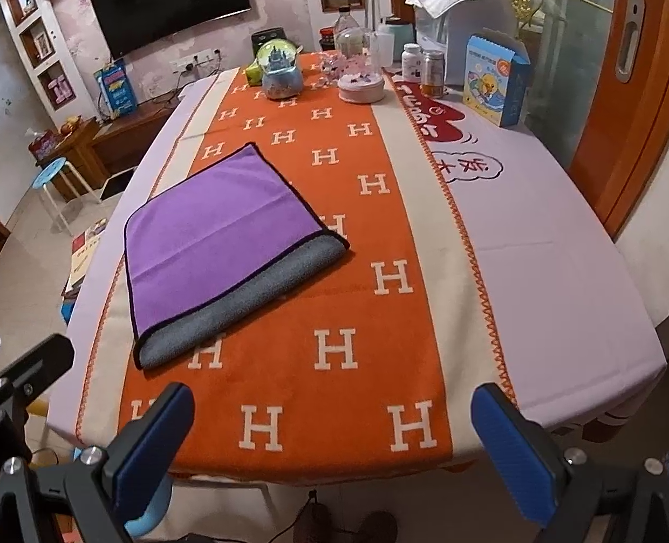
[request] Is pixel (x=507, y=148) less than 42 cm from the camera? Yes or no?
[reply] no
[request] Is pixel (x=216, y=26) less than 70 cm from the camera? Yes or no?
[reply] no
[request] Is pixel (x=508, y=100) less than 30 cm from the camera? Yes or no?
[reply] no
